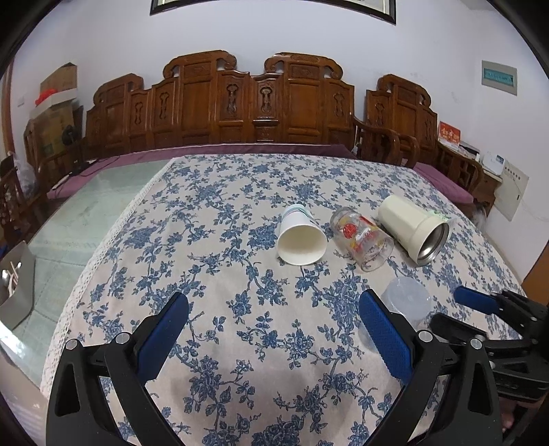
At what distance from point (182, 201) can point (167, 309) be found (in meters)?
0.384

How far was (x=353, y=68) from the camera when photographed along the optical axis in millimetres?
1062

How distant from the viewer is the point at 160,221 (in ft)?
1.242

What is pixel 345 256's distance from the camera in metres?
0.328

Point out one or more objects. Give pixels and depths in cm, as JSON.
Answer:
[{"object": "carved wooden bench", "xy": [254, 103], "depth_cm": 116.8}, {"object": "plastic cup", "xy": [408, 298], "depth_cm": 17.0}]

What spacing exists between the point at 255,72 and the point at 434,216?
1.380 m

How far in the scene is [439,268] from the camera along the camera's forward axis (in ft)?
0.997

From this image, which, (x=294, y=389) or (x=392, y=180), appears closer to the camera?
(x=294, y=389)

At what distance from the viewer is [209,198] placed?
456 millimetres

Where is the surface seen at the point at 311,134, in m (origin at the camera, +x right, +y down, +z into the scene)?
(0.244, -0.645, 1.261)

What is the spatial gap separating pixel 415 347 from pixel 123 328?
29.4 cm

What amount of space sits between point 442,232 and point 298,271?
27.9cm

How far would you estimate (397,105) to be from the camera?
1157 millimetres

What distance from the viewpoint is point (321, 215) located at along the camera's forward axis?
0.417m

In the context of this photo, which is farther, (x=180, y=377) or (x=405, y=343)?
(x=180, y=377)

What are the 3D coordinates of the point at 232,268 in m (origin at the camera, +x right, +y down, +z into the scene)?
(-0.061, 0.051, 0.298)

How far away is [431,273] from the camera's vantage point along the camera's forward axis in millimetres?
296

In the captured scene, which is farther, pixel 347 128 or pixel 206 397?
pixel 347 128
